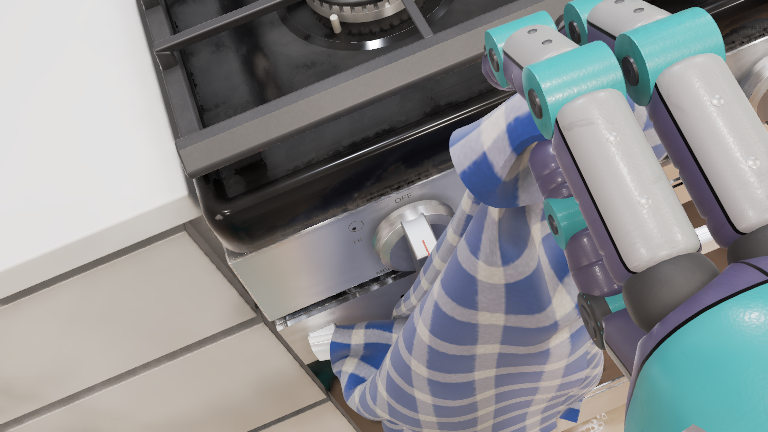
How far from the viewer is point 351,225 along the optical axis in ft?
1.47

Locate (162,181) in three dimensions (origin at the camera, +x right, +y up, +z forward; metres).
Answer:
(-0.136, 0.021, 0.438)

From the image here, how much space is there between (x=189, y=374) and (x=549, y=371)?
0.40m

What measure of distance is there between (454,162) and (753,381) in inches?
5.31

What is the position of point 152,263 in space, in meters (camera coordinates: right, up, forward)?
(-0.158, -0.032, 0.489)

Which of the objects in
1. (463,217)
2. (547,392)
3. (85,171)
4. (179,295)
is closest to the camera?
(463,217)

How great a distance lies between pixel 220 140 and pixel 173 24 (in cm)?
15.0

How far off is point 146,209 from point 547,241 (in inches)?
10.07

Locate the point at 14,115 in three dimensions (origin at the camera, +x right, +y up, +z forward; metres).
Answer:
(-0.252, 0.069, 0.488)

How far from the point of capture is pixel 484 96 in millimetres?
414

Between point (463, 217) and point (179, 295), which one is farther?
point (179, 295)

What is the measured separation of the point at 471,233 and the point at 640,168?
131 mm

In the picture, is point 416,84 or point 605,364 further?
point 605,364

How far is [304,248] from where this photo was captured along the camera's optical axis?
44.8 centimetres

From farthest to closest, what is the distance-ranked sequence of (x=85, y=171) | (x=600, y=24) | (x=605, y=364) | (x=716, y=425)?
1. (x=605, y=364)
2. (x=85, y=171)
3. (x=600, y=24)
4. (x=716, y=425)

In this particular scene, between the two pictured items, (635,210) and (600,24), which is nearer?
(635,210)

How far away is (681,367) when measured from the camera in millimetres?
107

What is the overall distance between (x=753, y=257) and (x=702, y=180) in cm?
1.6

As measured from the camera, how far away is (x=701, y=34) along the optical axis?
0.13 metres

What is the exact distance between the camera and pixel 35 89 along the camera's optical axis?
1.630ft

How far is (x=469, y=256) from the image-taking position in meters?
0.26

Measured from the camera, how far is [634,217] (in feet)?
0.39

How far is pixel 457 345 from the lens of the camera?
1.009ft
